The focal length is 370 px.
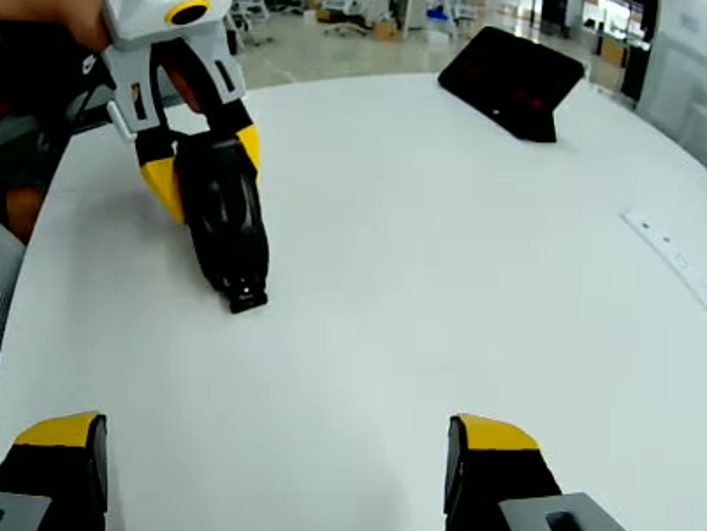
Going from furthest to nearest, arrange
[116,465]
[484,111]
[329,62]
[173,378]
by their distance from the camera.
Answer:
[329,62] → [484,111] → [173,378] → [116,465]

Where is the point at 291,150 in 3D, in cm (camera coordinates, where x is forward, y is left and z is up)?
(37.5, 6.4, 12.1)

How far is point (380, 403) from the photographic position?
0.629 ft

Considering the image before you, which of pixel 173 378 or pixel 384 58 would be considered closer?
pixel 173 378

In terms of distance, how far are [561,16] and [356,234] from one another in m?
6.373

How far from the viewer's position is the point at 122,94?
0.611 feet

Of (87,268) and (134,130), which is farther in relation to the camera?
(87,268)

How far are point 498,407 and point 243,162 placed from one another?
0.210m

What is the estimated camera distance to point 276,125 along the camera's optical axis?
0.419m

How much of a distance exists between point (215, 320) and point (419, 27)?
4654 mm

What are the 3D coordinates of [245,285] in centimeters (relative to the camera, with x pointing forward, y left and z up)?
(22.6, 6.7, -1.3)

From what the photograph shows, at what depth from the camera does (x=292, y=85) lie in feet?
1.740

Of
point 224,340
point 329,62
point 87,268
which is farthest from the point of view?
point 329,62

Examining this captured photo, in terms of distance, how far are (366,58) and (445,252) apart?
3.298 metres

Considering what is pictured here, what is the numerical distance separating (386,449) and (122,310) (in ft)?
0.624

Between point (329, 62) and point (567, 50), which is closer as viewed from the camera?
point (329, 62)

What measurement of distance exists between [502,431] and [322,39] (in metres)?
4.213

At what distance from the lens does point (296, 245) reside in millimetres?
274

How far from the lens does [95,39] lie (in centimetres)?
17.1

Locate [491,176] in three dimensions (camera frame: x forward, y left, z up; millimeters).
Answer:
(359, -145, 87)

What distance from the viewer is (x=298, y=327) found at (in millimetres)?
224

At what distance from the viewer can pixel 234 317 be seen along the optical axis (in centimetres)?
22.5

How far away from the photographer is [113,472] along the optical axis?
14.2 centimetres
